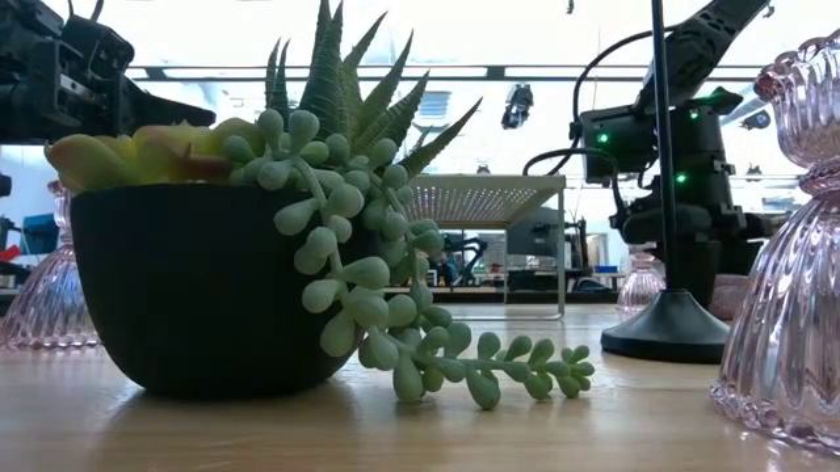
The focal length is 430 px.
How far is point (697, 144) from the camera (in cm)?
40.9
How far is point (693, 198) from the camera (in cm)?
40.7
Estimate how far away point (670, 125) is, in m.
0.42
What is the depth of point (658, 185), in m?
0.44
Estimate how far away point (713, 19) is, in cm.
42.7
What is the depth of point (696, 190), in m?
0.41
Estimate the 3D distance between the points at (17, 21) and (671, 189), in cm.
62.8
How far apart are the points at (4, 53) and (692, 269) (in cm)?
64.4
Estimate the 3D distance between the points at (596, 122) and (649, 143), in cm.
5.6
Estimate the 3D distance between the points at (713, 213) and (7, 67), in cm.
65.7
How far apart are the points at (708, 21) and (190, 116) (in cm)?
50.8
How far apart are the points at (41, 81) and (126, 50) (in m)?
0.13
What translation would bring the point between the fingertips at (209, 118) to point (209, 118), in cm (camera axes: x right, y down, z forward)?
0.1, 0.1, -0.3
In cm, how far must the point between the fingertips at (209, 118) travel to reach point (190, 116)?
1.6
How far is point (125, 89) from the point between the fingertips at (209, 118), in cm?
6.9
